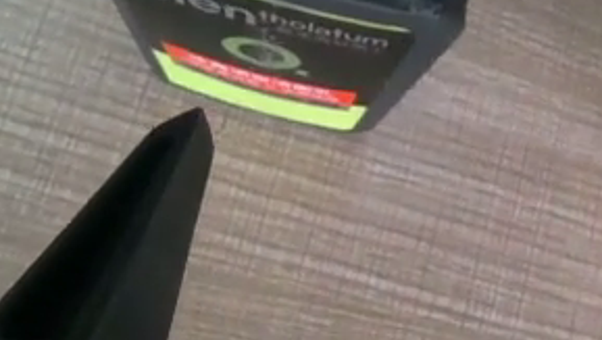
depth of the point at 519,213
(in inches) 8.1
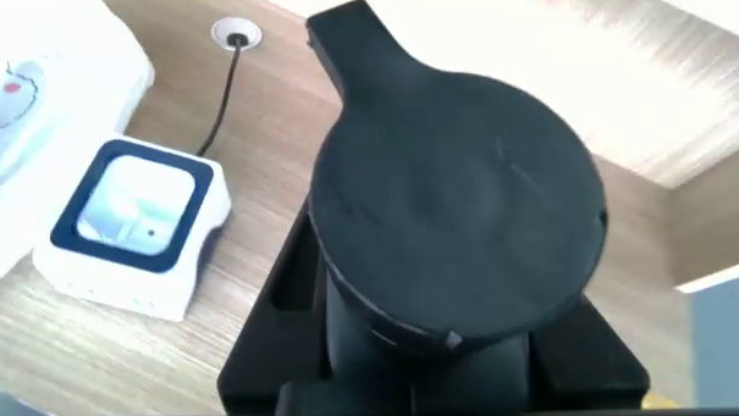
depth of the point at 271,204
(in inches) 14.9
